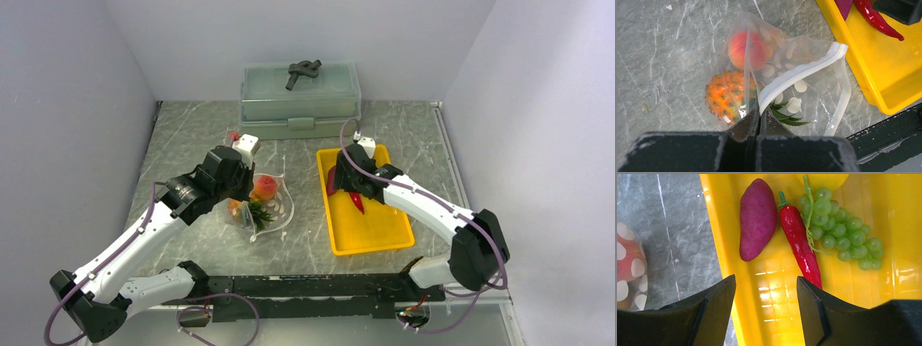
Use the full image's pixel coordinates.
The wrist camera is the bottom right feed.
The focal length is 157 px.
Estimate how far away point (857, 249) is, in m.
0.199
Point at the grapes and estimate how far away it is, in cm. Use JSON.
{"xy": [840, 227], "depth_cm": 19.4}
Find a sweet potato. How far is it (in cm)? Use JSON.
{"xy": [757, 218], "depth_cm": 20.0}
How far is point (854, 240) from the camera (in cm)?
19.5
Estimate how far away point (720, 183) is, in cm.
20.7
